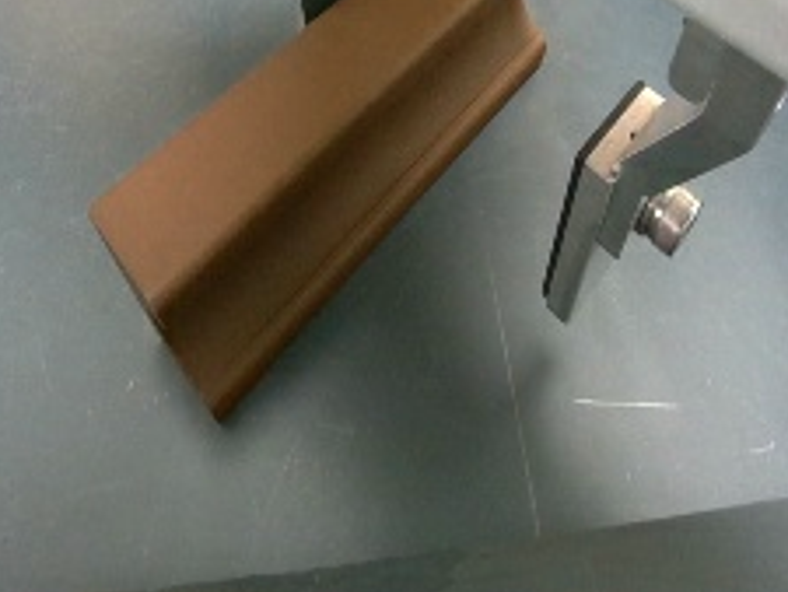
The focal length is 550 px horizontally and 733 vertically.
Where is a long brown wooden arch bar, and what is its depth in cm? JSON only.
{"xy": [232, 236], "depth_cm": 11.8}
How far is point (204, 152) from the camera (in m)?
0.126
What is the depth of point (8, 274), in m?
0.165
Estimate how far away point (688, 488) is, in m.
0.143
